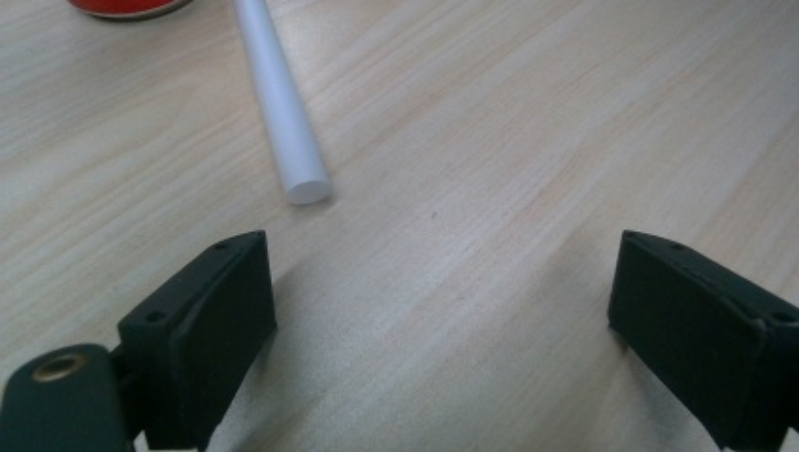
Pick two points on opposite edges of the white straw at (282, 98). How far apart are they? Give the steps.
Physical span ≈ 1.2 cm
Edges: (261, 106), (296, 93)
Span in pixels = √((296 - 261)² + (106 - 93)²) = 37 px
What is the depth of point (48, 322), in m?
0.102
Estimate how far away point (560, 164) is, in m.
0.125
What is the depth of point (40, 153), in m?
0.126
